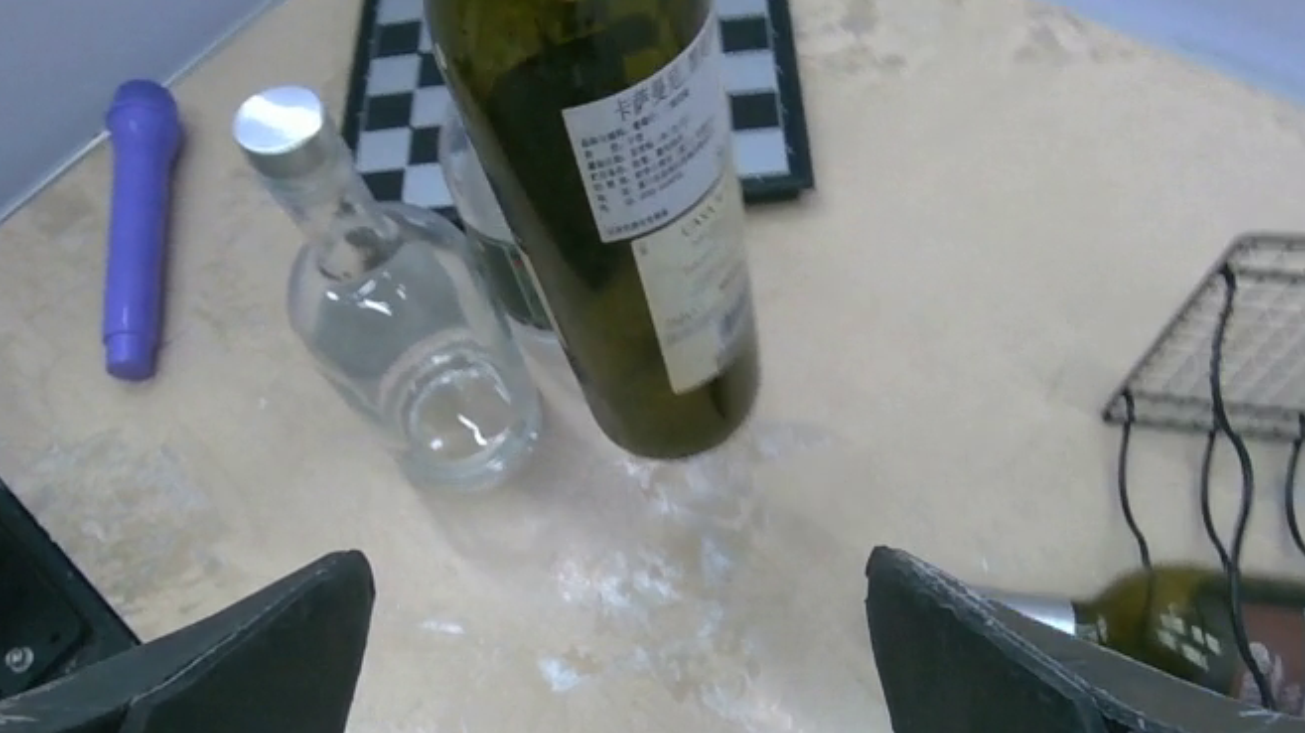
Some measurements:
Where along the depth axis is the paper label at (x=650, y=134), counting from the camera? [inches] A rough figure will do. I'd say 9 in.
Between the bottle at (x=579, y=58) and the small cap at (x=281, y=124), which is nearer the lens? Pretty sure it's the bottle.
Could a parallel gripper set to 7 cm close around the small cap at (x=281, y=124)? Yes
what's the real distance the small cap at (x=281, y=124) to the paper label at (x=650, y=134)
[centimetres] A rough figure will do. Roughly 15 cm.
